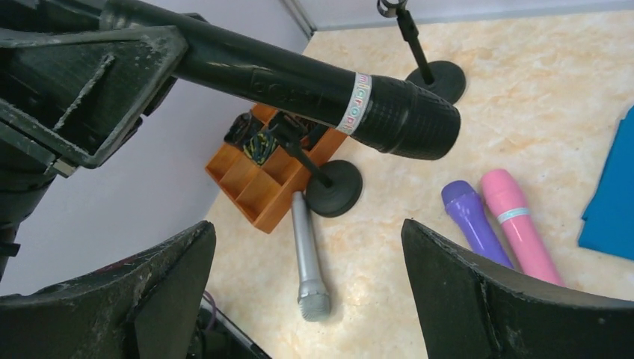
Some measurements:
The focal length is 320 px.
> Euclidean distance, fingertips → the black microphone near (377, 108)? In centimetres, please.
7.5 centimetres.
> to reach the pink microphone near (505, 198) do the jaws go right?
Yes.
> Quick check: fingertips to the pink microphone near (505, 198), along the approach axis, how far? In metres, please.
0.164 metres.
